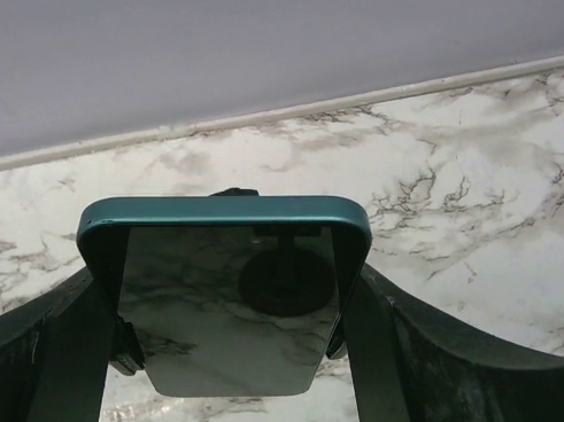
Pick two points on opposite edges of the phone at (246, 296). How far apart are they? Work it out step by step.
Actual span ~ 6.6 cm
Edge pixels: (113, 296), (348, 296)
Apparent span = 348 - 113 = 235 px
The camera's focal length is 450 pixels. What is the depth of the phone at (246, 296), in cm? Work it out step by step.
Depth = focal length * actual span / apparent span = 450 * 6.6 / 235 = 12.6 cm
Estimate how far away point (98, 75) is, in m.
0.330
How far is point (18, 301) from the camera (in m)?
0.359
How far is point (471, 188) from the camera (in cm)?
36.6
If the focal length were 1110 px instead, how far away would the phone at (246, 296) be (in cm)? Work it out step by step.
Depth = focal length * actual span / apparent span = 1110 * 6.6 / 235 = 31.2 cm
